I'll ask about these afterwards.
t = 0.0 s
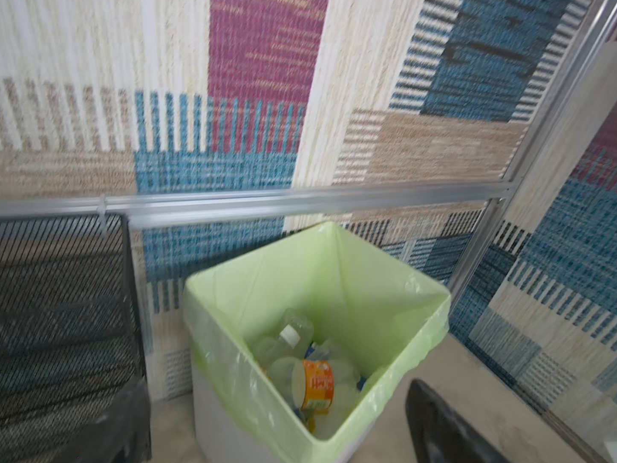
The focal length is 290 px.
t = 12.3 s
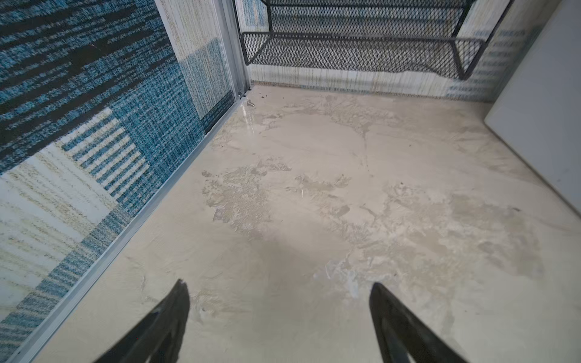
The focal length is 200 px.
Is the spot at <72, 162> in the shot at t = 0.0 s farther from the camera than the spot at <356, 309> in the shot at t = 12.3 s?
yep
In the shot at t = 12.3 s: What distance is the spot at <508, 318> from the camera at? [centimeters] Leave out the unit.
16.8
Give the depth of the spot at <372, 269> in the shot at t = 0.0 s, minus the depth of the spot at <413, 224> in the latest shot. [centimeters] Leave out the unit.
24.6
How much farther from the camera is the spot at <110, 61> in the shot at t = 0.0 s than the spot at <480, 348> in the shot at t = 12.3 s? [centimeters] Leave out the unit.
9.3
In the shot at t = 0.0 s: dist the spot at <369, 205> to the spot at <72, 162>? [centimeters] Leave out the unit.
41.1
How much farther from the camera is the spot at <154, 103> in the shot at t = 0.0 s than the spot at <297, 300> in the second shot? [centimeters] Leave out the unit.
9.8
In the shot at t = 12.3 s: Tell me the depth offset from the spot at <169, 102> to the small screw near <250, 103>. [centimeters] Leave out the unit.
7.7
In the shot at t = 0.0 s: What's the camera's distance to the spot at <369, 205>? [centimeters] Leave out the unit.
49.4
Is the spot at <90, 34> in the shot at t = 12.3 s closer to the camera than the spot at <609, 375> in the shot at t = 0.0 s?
yep
